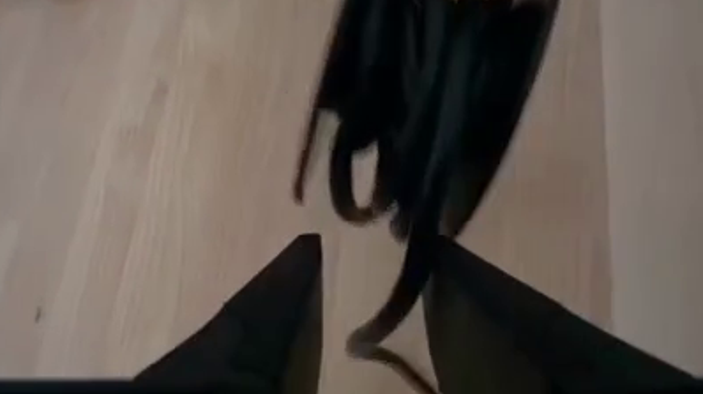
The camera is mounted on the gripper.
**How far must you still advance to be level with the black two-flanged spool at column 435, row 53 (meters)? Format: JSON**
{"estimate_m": 0.016}

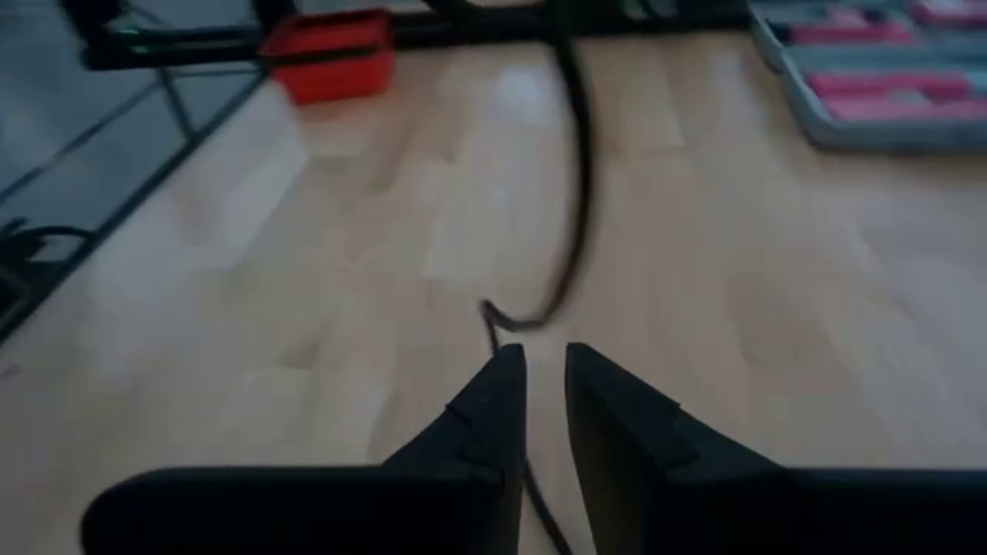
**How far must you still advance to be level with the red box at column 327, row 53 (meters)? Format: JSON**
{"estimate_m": 0.404}

